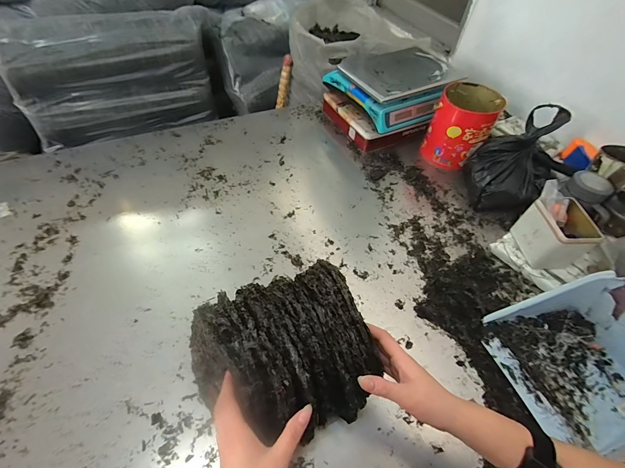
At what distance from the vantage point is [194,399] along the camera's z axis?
0.499m

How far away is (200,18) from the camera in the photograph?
4.037 feet

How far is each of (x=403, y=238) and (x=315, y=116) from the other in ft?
1.800

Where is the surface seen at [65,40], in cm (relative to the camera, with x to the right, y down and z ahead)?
(-86.7, -67.8, 105.9)

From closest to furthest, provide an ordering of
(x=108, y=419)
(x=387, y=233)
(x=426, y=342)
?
(x=108, y=419)
(x=426, y=342)
(x=387, y=233)

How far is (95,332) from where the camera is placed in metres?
0.553

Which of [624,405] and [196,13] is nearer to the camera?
[624,405]

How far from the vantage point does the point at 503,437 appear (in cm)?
32.4

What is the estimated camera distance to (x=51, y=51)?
3.446 ft

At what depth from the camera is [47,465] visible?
1.431ft

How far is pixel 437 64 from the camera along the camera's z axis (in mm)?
901

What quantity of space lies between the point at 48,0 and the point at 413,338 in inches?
64.08

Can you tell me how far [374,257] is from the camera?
68.9 cm

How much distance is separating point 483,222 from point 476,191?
0.270ft

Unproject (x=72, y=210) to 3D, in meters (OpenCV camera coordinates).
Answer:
(-0.574, -0.057, 0.722)

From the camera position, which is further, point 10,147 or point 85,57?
point 10,147

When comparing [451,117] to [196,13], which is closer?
[451,117]

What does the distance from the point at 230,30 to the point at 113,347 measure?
53.26 inches

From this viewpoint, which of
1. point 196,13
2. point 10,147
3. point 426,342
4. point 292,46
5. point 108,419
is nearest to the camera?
point 108,419

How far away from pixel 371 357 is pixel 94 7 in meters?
1.551

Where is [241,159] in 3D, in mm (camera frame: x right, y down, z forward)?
(-207, -217, 876)

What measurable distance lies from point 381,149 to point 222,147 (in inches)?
18.68

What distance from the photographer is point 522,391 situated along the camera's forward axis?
0.506 m
